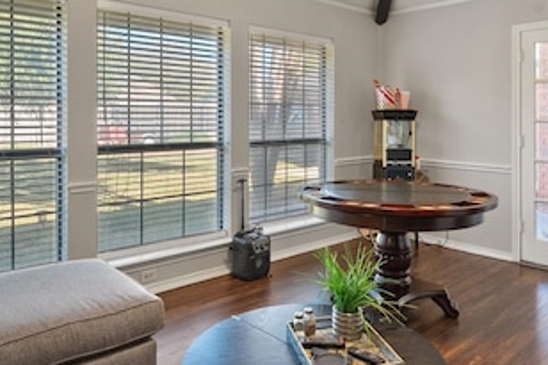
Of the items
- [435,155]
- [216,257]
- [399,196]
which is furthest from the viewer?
[435,155]

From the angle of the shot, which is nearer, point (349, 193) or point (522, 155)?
point (349, 193)

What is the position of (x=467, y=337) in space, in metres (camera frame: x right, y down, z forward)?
(1.17, 0.93, 2.96)

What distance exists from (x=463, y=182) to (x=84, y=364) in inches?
155

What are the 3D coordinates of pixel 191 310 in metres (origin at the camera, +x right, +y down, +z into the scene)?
(-0.56, 0.86, 3.38)

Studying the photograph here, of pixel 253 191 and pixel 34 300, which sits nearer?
pixel 34 300

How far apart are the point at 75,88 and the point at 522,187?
3855 millimetres

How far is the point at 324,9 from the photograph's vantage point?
4.75 meters

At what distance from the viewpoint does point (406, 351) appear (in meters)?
1.72

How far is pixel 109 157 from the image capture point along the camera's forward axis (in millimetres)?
3497

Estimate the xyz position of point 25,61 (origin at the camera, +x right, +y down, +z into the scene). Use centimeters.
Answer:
(-159, -78, 307)

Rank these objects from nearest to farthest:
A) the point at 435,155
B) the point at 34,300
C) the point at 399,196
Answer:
the point at 34,300 < the point at 399,196 < the point at 435,155

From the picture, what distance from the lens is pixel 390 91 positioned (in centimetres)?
479

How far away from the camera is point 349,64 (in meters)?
5.05

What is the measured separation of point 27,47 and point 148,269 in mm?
1747

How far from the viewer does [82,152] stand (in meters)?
3.33

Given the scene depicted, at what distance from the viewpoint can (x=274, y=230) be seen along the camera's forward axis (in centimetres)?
453

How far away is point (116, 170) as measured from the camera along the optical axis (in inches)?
140

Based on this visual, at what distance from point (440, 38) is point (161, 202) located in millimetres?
3236

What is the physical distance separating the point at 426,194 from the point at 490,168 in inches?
69.1

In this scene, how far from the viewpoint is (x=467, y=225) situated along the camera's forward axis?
2764mm

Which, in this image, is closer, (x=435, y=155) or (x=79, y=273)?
(x=79, y=273)

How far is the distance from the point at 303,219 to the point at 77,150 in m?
2.32
